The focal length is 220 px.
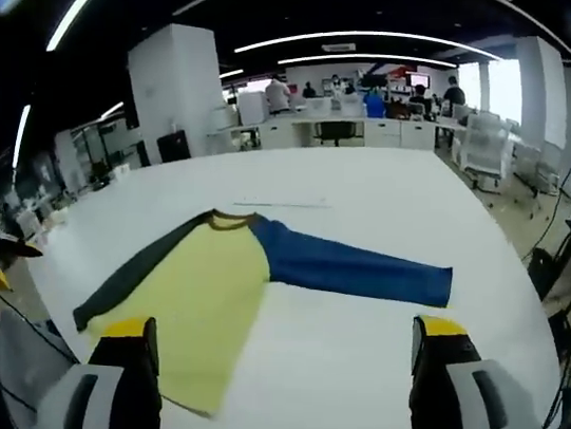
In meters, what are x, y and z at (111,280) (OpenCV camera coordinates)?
(-0.400, 0.147, 0.382)

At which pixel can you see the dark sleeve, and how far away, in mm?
(131,275), 393 mm

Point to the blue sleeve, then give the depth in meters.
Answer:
(358, 269), 0.342 meters

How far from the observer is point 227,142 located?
11.080 ft

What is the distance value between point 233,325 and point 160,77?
3.320 metres

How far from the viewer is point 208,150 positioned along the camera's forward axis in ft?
9.900

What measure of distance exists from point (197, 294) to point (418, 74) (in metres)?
5.490

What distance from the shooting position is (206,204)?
0.668m

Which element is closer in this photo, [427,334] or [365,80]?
[427,334]

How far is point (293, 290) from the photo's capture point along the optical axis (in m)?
0.335

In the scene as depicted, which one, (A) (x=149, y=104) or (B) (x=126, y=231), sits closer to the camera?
(B) (x=126, y=231)

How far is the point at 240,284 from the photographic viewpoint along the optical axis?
1.155 ft

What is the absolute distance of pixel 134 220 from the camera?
657 mm

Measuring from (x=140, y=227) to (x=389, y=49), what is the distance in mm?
7372

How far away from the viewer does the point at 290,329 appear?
27.3 cm

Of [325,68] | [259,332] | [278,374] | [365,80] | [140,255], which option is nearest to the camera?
[278,374]

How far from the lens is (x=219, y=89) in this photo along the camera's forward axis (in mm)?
3061

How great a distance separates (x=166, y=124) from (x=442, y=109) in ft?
16.670

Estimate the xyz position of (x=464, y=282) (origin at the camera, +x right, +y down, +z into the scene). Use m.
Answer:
(0.297, 0.109, 0.268)
